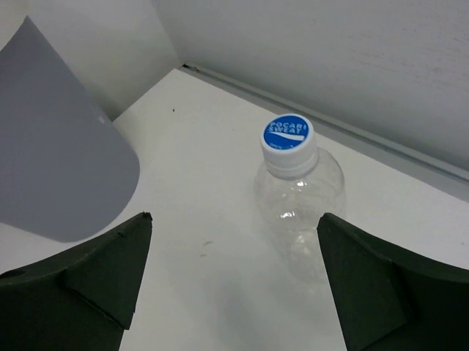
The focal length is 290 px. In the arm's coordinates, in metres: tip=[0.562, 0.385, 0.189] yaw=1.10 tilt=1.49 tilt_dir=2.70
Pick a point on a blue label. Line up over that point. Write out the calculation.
Blue label: at (287, 131)
Going straight down, the gripper lands at: (288, 304)
Offset right in the picture ≈ 0.034 m
Offset up in the picture ≈ 0.041 m
Picture right, in the arm's axes = (cos(yaw), sin(yaw)) = (cos(1.10), sin(1.10)) = (0.454, 0.891)
Picture up, in the arm's axes = (-sin(yaw), cos(yaw)) = (-0.891, 0.454)
Move = offset right * picture right + offset up * picture up = 0.034 * (0.454, 0.891) + 0.041 * (-0.891, 0.454) = (-0.021, 0.049) m
Target = tip + move = (0.562, 0.385) + (-0.021, 0.049) = (0.541, 0.434) m
Distance to move = sqrt((-0.021)^2 + 0.049^2) = 0.053 m
Lined up before moving (within 0.02 m)? 0.053 >= 0.02, so no
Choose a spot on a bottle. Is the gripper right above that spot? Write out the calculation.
Bottle: at (300, 182)
Going straight down, the gripper lands at: (288, 304)
Offset right in the picture ≈ 0.036 m
Offset up in the picture ≈ 0.030 m
Picture right, in the arm's axes = (cos(yaw), sin(yaw)) = (cos(1.10), sin(1.10)) = (0.454, 0.891)
Picture up, in the arm's axes = (-sin(yaw), cos(yaw)) = (-0.891, 0.454)
Move = offset right * picture right + offset up * picture up = 0.036 * (0.454, 0.891) + 0.030 * (-0.891, 0.454) = (-0.010, 0.046) m
Target = tip + move = (0.562, 0.385) + (-0.010, 0.046) = (0.552, 0.431) m
Distance to move = sqrt((-0.010)^2 + 0.046^2) = 0.047 m
Lined up (within 0.02 m)? 0.047 >= 0.02, so no
